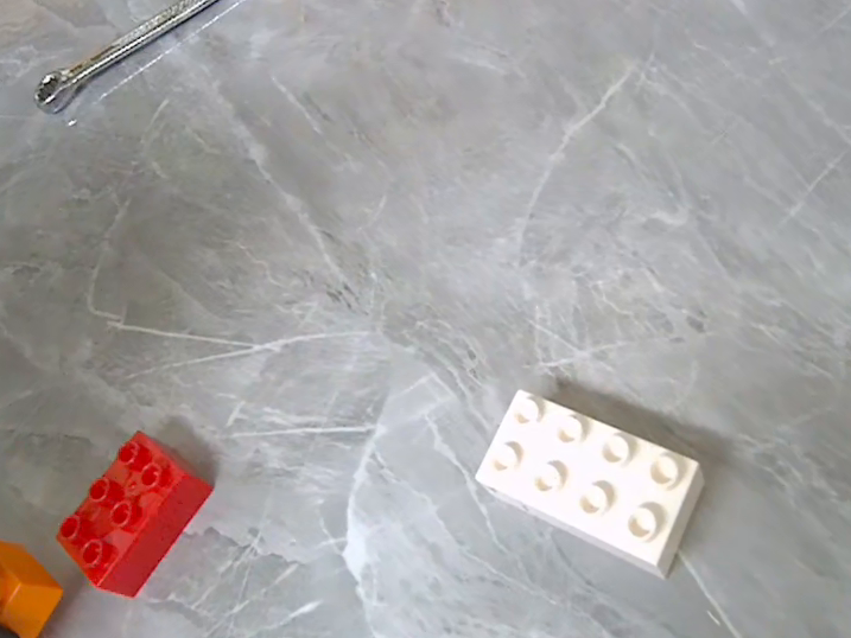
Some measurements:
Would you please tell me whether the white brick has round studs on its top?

Yes, the white brick has round studs on its top.

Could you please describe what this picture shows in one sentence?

A white toy brick, a red toy brick and part of an orange one lie on a grey marble-patterned surface, with a silver metal tool partly in view at the top left.

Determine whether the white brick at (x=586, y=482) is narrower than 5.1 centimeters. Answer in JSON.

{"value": true}

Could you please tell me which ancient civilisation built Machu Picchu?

The Inca civilisation

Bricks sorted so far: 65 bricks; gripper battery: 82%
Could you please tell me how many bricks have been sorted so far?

So far, 65 bricks have been sorted.

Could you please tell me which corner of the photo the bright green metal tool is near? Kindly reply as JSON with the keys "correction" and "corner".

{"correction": "The metal tool is silver, not bright green.", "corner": "top left"}

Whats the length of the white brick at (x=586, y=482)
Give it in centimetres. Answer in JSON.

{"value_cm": 6.6}

